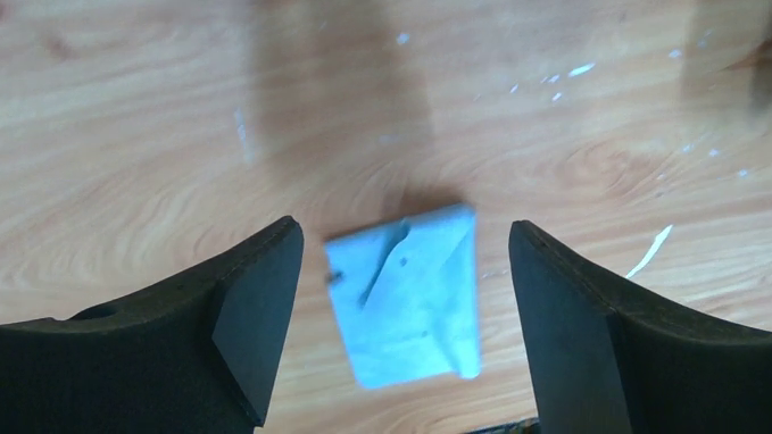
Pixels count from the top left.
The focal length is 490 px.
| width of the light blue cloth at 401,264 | 6.7 centimeters |
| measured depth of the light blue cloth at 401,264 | 21.3 centimeters |
